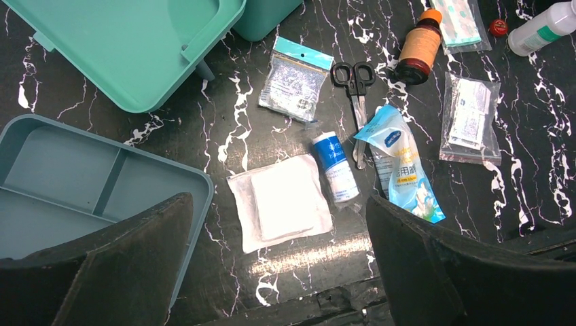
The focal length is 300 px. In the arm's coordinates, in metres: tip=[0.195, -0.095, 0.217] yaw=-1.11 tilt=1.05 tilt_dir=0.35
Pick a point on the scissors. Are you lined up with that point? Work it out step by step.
Scissors: at (354, 83)
Spot straight below the gripper: (248, 208)
Offset right in the picture ≈ 0.140 m
Offset up in the picture ≈ 0.166 m
Picture right, in the arm's axes = (cos(yaw), sin(yaw)) = (cos(-1.11), sin(-1.11)) = (0.445, -0.896)
Picture up, in the arm's axes = (-sin(yaw), cos(yaw)) = (0.896, 0.445)
Move = offset right × picture right + offset up × picture up = 0.140 × (0.445, -0.896) + 0.166 × (0.896, 0.445) = (0.211, -0.052) m
Goal = tip + move = (0.195, -0.095) + (0.211, -0.052) = (0.406, -0.147) m
Length of the move = √(0.211² + (-0.052)²) = 0.217 m
Lined up (within 0.02 m)? 0.217 ≥ 0.02, so no
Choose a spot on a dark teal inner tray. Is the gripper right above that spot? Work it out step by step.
Dark teal inner tray: at (81, 181)
Spot straight below the gripper: (248, 208)
Offset right in the picture ≈ -0.183 m
Offset up in the picture ≈ 0.028 m
Picture right, in the arm's axes = (cos(yaw), sin(yaw)) = (cos(-1.11), sin(-1.11)) = (0.445, -0.896)
Picture up, in the arm's axes = (-sin(yaw), cos(yaw)) = (0.896, 0.445)
Move = offset right × picture right + offset up × picture up = -0.183 × (0.445, -0.896) + 0.028 × (0.896, 0.445) = (-0.056, 0.176) m
Goal = tip + move = (0.195, -0.095) + (-0.056, 0.176) = (0.139, 0.081) m
Length of the move = √((-0.056)² + 0.176²) = 0.185 m
Lined up (within 0.02 m)? 0.185 ≥ 0.02, so no
